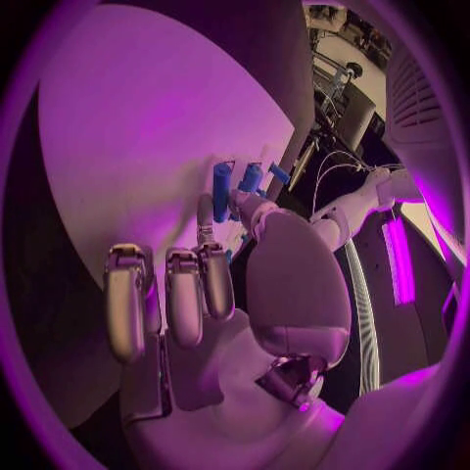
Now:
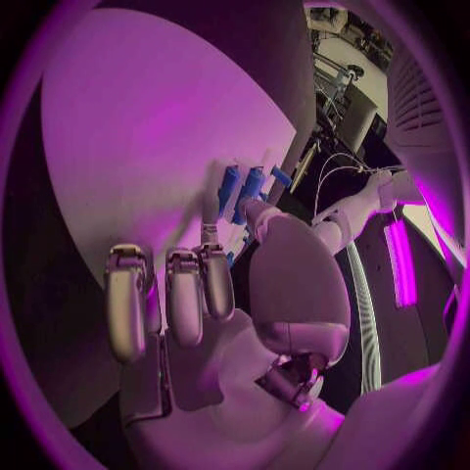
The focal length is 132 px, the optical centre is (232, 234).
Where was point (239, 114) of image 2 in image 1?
[237, 110]
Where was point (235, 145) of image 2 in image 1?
[233, 142]
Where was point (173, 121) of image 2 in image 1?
[170, 118]
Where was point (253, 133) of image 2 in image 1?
[251, 130]
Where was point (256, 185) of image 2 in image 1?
[253, 181]
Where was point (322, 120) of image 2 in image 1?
[321, 119]
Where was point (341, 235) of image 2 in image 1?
[339, 233]
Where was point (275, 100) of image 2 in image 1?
[273, 97]
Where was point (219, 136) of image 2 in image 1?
[217, 133]
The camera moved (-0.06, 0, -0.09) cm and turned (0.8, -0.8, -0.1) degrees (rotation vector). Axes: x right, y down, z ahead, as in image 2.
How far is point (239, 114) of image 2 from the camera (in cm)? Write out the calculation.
In image 1: (237, 110)
Lens distortion: too large to triangulate
Estimated depth ≈ 9.9 cm
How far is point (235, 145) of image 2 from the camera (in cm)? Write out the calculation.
In image 1: (233, 142)
Lens distortion: too large to triangulate
Estimated depth ≈ 12.1 cm
